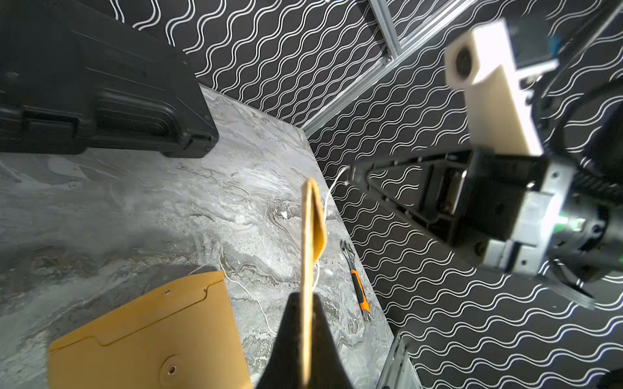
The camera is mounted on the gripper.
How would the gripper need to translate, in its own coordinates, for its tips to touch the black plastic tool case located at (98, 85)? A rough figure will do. 23 centimetres left; 7 centimetres up; 20 centimetres forward
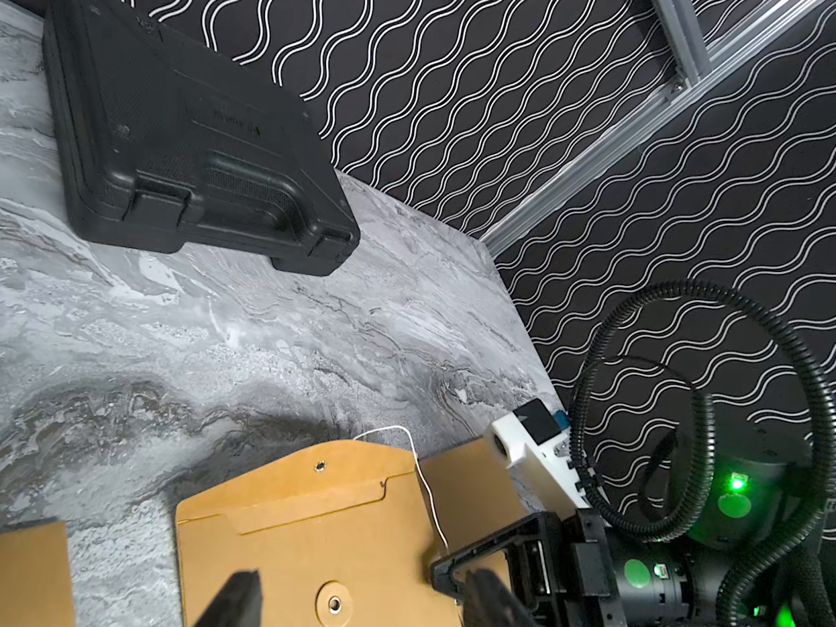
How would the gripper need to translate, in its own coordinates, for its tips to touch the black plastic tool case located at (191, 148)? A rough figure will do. 12 centimetres left; 6 centimetres up; 27 centimetres forward
